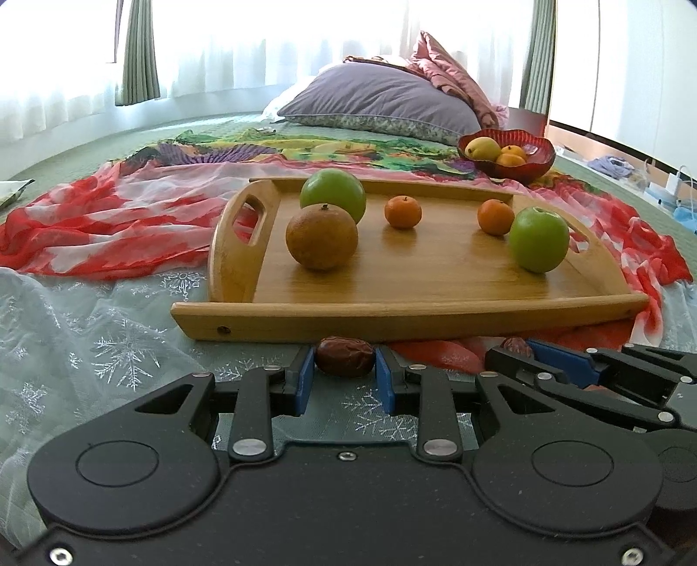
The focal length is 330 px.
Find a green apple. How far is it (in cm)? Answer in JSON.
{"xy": [333, 193], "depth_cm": 25.7}
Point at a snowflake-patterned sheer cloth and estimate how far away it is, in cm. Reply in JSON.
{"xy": [109, 340], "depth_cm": 16.4}
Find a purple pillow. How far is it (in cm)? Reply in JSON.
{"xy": [374, 98], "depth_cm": 89.7}
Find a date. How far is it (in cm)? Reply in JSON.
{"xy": [344, 362], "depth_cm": 14.9}
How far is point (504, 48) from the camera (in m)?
1.316
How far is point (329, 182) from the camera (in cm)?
25.9
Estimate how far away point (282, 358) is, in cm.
17.0
